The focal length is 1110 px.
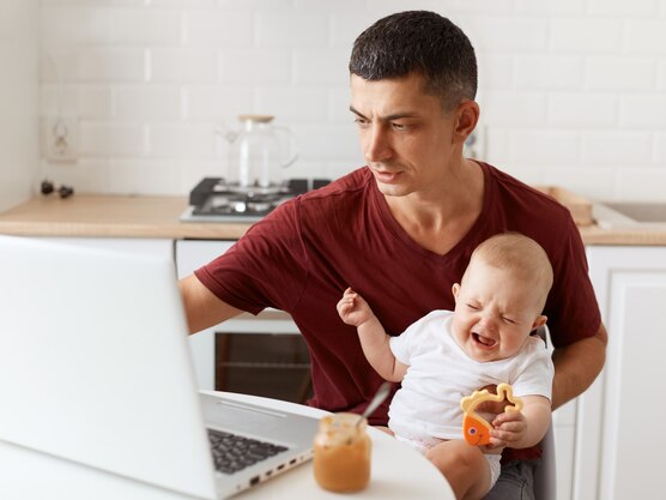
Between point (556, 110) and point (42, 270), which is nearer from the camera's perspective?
point (42, 270)

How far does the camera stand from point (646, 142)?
3440 millimetres

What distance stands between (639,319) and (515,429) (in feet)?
4.71

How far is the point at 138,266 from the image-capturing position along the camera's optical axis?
120 centimetres

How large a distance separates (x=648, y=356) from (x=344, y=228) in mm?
1246

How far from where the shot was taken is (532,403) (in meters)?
1.74

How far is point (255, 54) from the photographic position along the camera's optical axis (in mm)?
3388

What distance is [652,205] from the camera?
346 cm

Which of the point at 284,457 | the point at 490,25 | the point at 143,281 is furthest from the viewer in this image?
the point at 490,25

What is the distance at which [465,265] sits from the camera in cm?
194

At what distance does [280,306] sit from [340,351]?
0.14 meters

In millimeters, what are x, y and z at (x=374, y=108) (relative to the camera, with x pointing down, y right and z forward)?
(-230, 67, 1803)

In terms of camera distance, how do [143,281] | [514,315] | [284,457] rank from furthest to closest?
[514,315] > [284,457] > [143,281]

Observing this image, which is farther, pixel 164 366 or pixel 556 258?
pixel 556 258

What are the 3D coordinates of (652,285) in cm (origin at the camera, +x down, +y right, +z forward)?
(9, 83, 288)

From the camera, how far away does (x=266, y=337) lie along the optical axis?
313cm

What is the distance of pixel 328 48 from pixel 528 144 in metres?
0.69

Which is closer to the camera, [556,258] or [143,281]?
[143,281]

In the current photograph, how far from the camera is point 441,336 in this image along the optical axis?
185 centimetres

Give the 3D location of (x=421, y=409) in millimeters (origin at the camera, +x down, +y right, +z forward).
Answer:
(260, 144, 1810)

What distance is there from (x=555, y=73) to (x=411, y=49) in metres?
1.72

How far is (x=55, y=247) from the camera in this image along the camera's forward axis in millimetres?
1233

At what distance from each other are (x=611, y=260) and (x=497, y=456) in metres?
1.20
